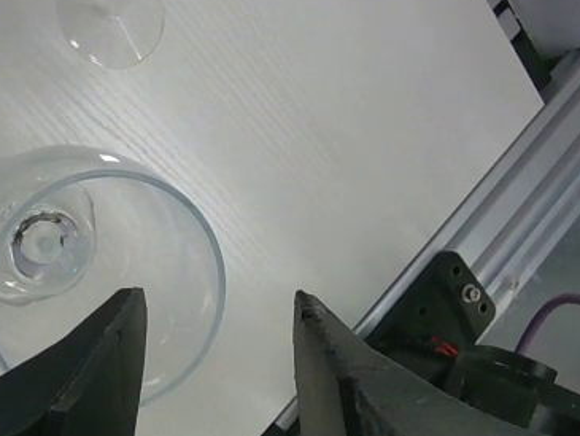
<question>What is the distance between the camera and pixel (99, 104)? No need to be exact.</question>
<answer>Roughly 33 centimeters from the viewpoint.</answer>
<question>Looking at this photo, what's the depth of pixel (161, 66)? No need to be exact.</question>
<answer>Somewhere near 35 centimeters.</answer>
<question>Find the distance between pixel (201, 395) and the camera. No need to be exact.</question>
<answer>I'd estimate 38 centimeters.</answer>
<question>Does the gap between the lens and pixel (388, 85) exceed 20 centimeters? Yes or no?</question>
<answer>Yes.</answer>
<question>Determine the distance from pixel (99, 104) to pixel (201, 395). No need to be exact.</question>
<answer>Somewhere around 18 centimeters.</answer>
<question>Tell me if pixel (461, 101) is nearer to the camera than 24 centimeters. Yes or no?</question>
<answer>No.</answer>
